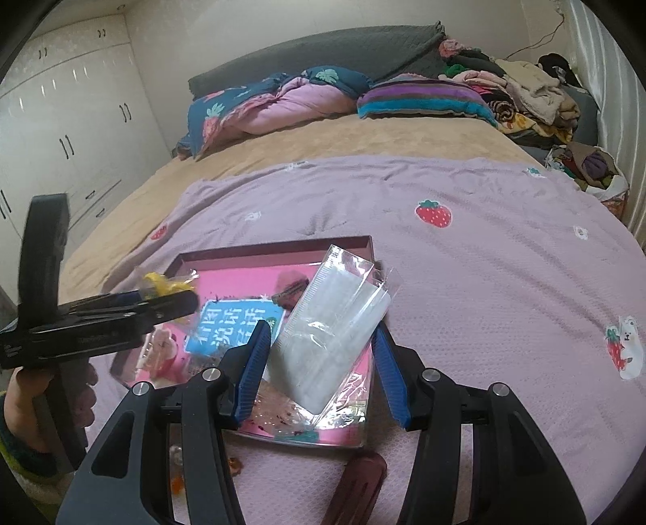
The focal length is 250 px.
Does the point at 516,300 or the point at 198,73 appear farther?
the point at 198,73

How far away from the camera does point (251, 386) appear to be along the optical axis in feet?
0.262

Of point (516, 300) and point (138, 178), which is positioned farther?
point (138, 178)

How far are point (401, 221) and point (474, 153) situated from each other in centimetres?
39.8

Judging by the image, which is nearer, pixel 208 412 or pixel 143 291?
pixel 208 412

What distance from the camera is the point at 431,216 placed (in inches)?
13.38

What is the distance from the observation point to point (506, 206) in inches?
12.59

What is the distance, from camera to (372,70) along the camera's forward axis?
53.27 inches

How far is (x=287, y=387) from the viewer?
11.0 centimetres

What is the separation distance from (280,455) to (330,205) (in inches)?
14.54

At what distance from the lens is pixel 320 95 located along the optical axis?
38.62 inches

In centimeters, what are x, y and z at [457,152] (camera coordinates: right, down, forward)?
(35.4, -29.3, 52.4)

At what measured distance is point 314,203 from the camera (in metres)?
0.429

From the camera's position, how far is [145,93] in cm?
172.0

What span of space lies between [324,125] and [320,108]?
0.167 m

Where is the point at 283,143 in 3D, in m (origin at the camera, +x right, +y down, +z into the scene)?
(-0.144, -0.473, 0.871)

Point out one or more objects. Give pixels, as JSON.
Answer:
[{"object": "dark red flat hair clip", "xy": [359, 485]}]

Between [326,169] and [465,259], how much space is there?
0.375 m
